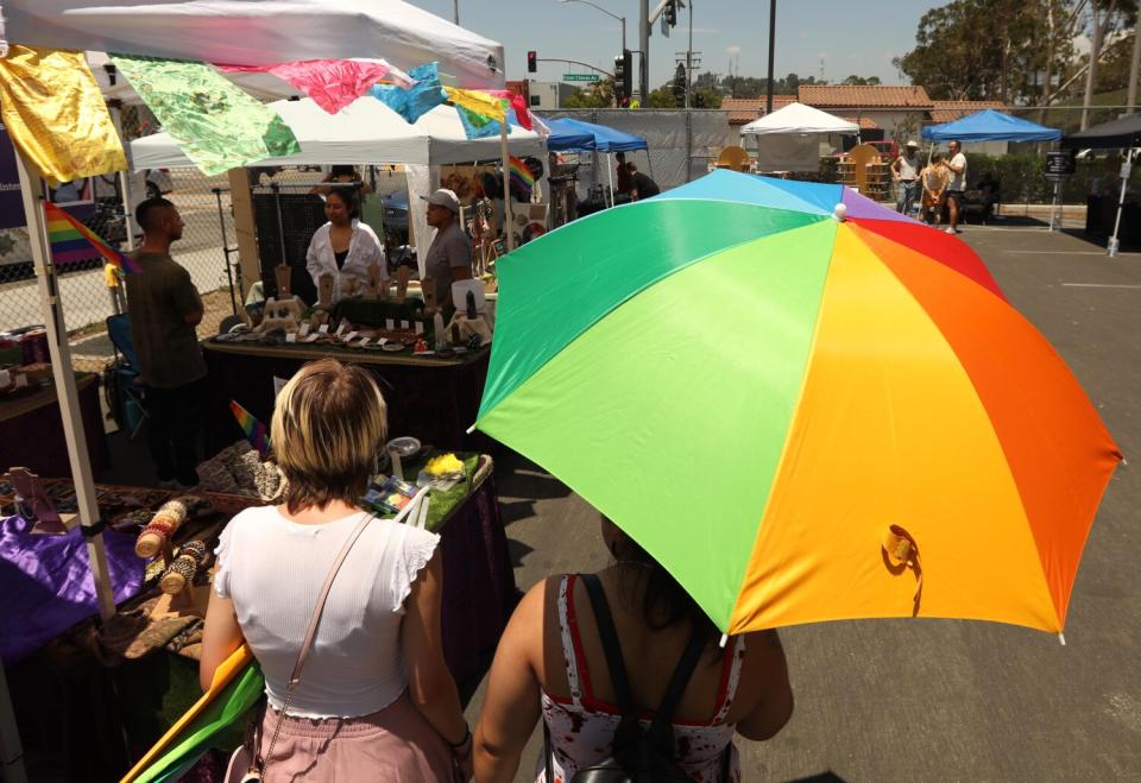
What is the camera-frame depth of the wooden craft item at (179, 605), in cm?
268.4
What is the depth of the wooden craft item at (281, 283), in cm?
643.8
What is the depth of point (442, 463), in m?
3.547
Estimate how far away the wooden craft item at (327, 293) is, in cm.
635.5
